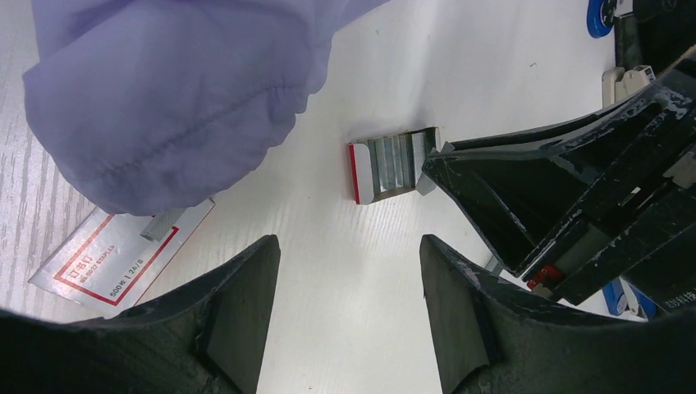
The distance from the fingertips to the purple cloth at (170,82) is 87 mm.
